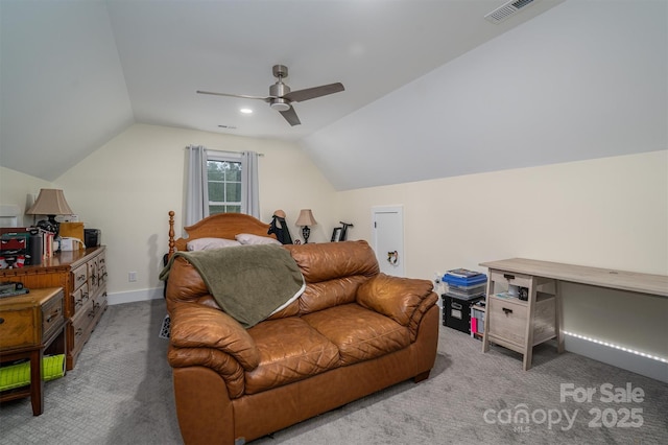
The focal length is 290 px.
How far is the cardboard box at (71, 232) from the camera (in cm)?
320.9
